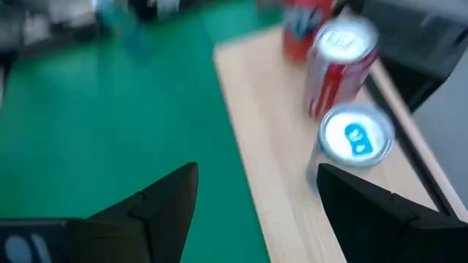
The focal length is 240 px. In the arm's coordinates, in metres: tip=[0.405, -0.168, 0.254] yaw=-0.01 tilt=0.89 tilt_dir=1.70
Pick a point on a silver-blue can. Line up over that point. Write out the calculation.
Silver-blue can: pixel (356, 139)
Going straight down, the gripper lands at: (274, 233)
Gap right in the image: about 0.071 m
Gap up in the image: about 0.051 m
Image right, in the arm's axes = (cos(yaw), sin(yaw)) = (cos(-0.01), sin(-0.01)) = (1.000, -0.010)
Image up, in the arm's axes = (-sin(yaw), cos(yaw)) = (0.010, 1.000)
Move = gap right * image right + gap up * image up = 0.071 * (1.000, -0.010) + 0.051 * (0.010, 1.000) = (0.072, 0.050) m
Goal = tip + move = (0.405, -0.168) + (0.072, 0.050) = (0.477, -0.118) m
Length of the move = sqrt(0.072^2 + 0.050^2) = 0.088 m
Lined up already (within 0.02 m)? 0.088 >= 0.02, so no
